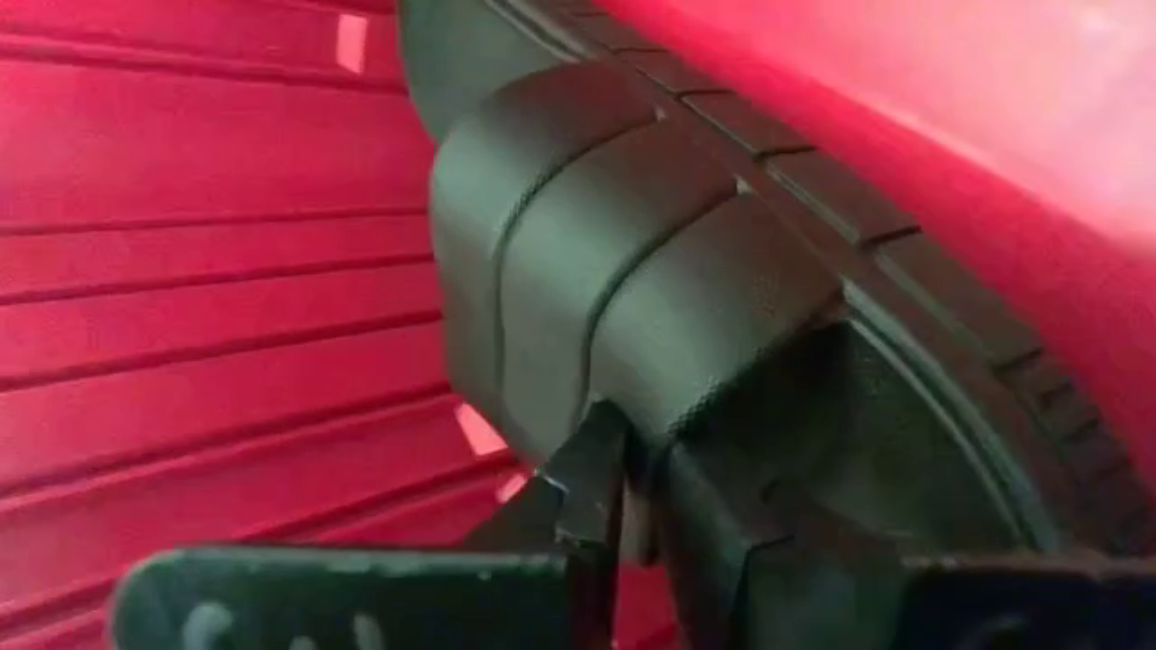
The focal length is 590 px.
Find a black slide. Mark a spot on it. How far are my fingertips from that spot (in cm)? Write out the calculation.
Where the fingertips would meet: pixel (637, 433), depth ≈ 11.0 cm
Black slide: pixel (689, 278), depth ≈ 10.0 cm
Ahead = object depth - fingertip depth = 10.0 - 11.0 = -1.0 cm
Right of the fingertips ≈ 0.8 cm
Down from the fingertips ≈ -2.8 cm
Total distance = √(ahead² + right² + down²) = √((-1.0)² + 0.8² + (-2.8)²) = 3.1 cm
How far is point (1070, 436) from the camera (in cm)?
9.4
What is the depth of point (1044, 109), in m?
0.110
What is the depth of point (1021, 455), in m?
0.090
